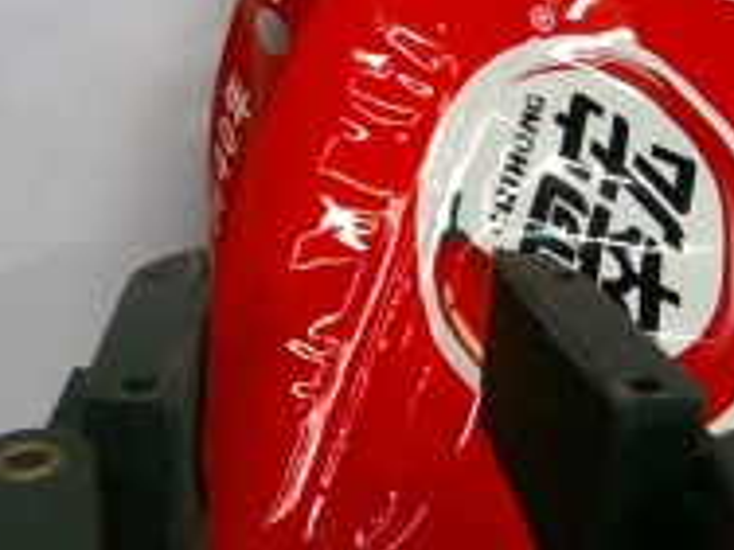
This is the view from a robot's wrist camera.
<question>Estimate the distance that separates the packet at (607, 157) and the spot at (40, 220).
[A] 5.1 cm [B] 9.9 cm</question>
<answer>B</answer>
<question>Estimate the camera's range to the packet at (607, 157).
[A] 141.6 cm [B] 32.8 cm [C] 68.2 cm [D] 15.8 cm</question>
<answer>D</answer>
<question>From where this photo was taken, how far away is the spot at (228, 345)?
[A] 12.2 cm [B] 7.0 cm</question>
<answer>A</answer>
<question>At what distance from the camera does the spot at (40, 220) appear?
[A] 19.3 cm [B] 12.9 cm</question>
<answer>B</answer>
